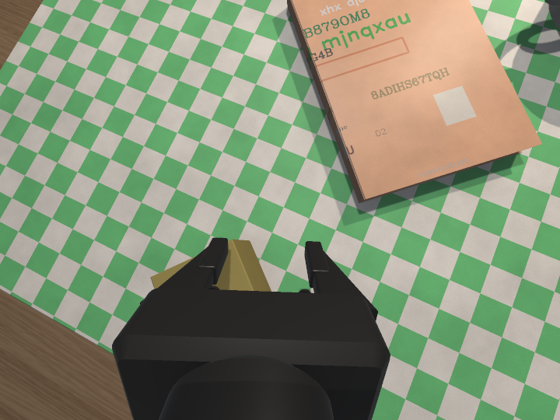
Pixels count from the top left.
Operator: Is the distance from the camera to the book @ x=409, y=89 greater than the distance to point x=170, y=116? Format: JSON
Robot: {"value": false}
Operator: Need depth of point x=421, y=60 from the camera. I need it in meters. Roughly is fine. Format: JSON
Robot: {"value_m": 0.21}
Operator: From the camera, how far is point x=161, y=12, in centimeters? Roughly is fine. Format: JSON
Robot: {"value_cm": 26}
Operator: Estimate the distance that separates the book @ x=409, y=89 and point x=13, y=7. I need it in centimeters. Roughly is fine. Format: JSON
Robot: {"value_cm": 201}
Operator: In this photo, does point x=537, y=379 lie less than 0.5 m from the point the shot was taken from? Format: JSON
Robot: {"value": true}
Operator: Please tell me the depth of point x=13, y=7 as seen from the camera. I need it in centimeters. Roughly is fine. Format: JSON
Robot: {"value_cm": 124}
